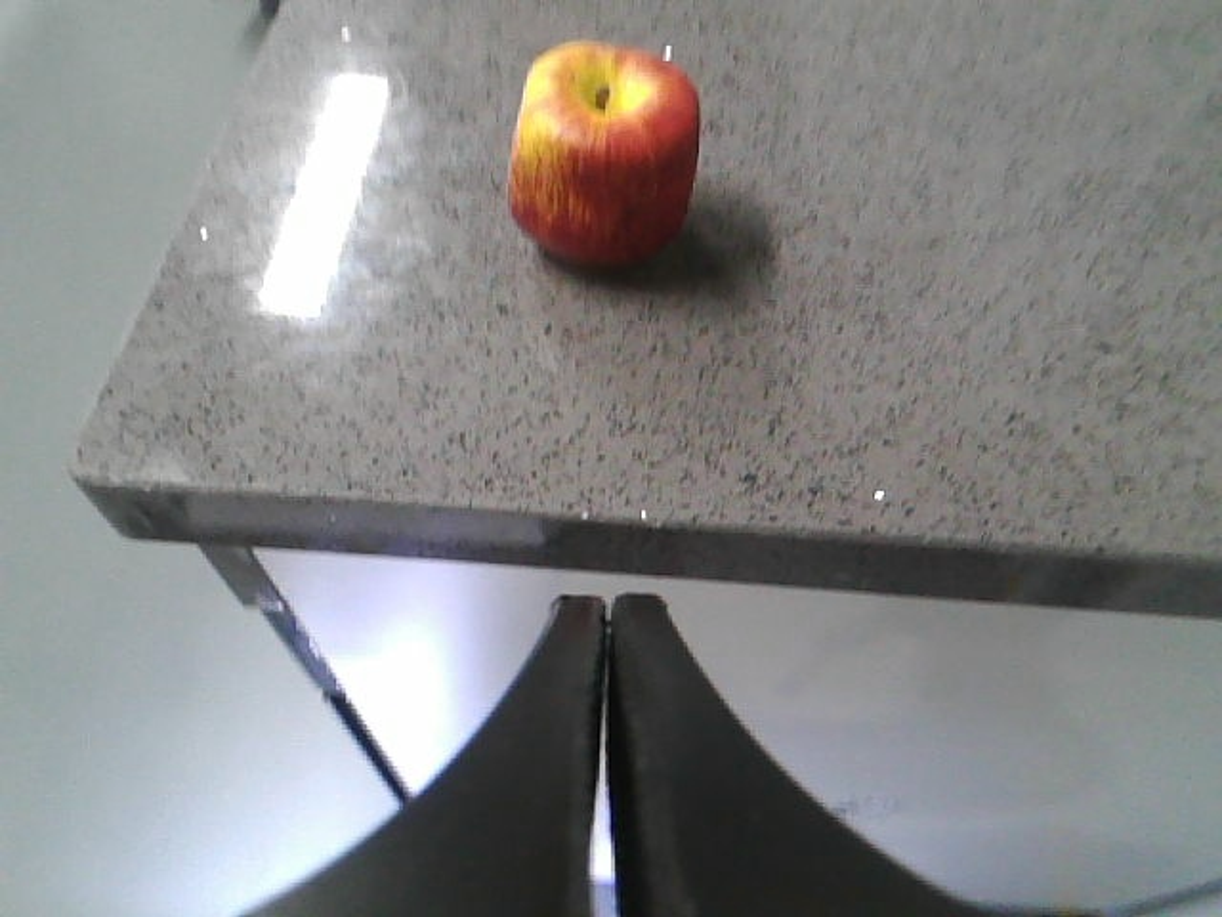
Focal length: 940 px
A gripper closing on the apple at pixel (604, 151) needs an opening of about 2.3 inches.
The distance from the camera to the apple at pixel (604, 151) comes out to 11.5 inches.
